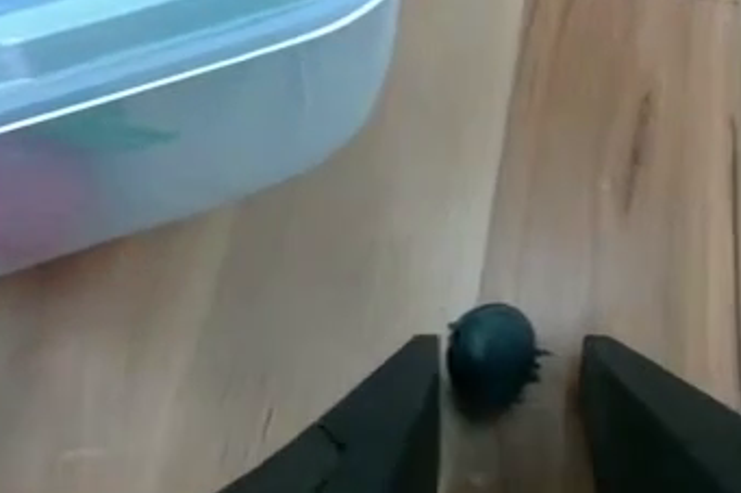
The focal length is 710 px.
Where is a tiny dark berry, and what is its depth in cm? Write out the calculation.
Pixel: (490, 355)
Edges: (470, 311), (512, 404)
Size in the image = sqrt((512 - 470)^2 + (404 - 311)^2) = 102 px
Physical size ≈ 1.5 cm
Depth = focal length * physical size / size in the image = 710 * 1.5 / 102 = 10.4 cm
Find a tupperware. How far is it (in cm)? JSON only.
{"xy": [31, 103], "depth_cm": 6.3}
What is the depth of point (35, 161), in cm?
8.6
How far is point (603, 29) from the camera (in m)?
0.136
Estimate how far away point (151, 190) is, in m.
0.104
